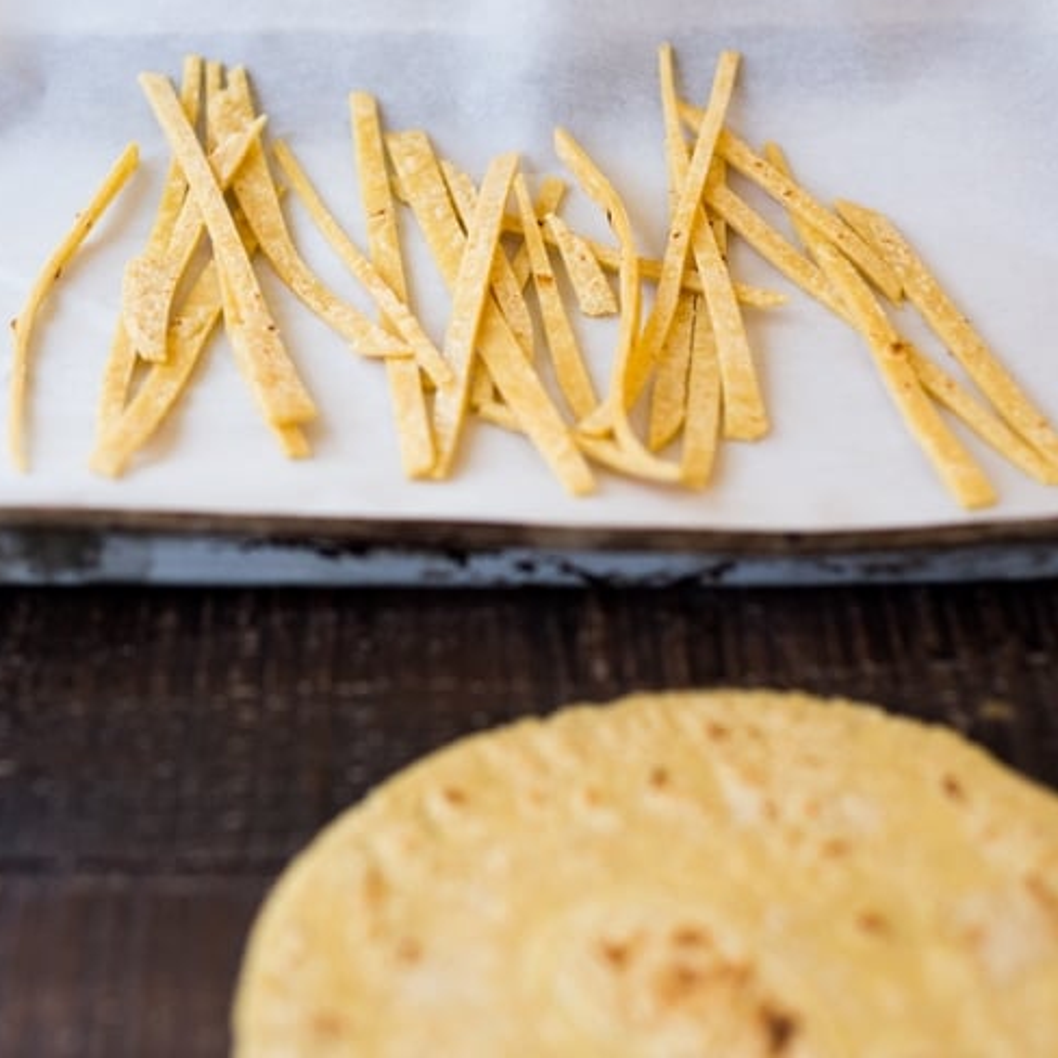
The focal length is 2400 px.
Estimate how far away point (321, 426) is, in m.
0.47
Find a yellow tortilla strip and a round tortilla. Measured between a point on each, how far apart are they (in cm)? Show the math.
Yellow tortilla strip: pixel (712, 265), depth ≈ 50.2 cm
Round tortilla: pixel (729, 900), depth ≈ 39.6 cm
Gap across the image ≈ 11.5 cm
Depth gap = 50.2 - 39.6 = 10.6 cm
Distance = sqrt(gap across the image^2 + depth gap^2) = sqrt(11.5^2 + 10.6^2) = 15.6 cm
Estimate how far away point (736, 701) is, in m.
0.43
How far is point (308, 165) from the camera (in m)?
0.54
